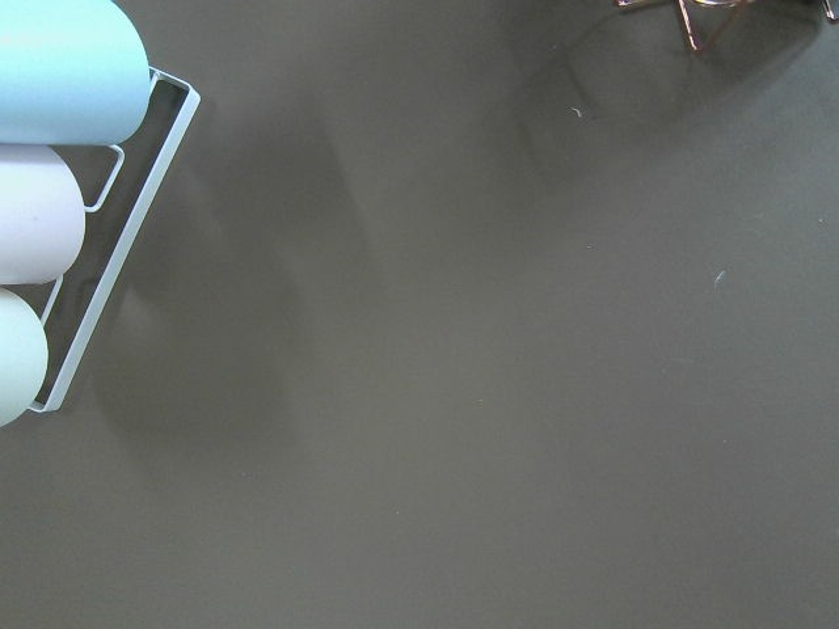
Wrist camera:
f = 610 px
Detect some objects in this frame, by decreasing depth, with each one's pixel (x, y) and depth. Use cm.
- copper wire stand: [696, 43], 39.0 cm
- white metal rack: [53, 399], 38.8 cm
- pastel cup: [24, 350], 30.0 cm
- pastel cup: [42, 207], 29.0 cm
- pastel cup: [72, 71], 27.7 cm

